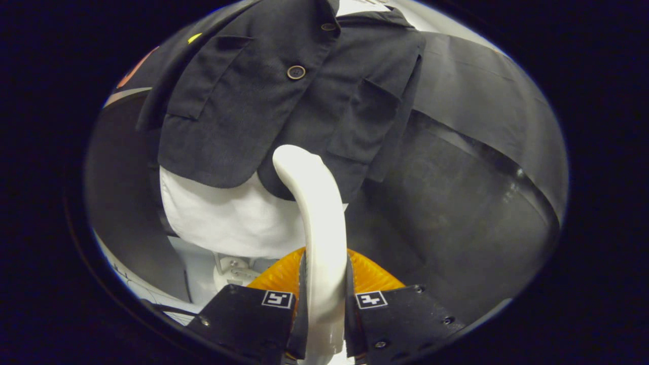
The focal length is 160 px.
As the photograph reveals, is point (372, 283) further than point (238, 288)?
Yes

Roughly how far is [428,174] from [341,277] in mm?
357

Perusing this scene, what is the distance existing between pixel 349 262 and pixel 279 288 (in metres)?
0.057

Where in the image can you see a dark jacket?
(284, 96)

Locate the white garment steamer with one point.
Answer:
[319, 213]

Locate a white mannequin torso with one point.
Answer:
[228, 218]

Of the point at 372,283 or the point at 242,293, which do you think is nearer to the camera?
the point at 242,293

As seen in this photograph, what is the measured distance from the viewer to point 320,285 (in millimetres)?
91

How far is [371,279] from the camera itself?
0.281ft

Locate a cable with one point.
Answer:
[162, 306]

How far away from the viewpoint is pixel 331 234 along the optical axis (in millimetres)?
114

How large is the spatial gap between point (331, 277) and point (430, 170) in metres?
0.366

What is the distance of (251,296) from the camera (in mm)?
54

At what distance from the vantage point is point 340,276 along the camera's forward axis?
0.097 metres

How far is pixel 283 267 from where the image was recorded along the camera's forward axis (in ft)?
0.323

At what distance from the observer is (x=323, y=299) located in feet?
0.273

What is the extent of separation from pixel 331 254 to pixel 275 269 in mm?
42

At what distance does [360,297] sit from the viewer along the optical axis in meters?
0.062

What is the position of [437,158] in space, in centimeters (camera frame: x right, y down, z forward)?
(26.4, -7.1, 32.8)

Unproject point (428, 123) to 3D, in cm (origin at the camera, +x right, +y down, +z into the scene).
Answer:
(25.8, -18.1, 33.9)
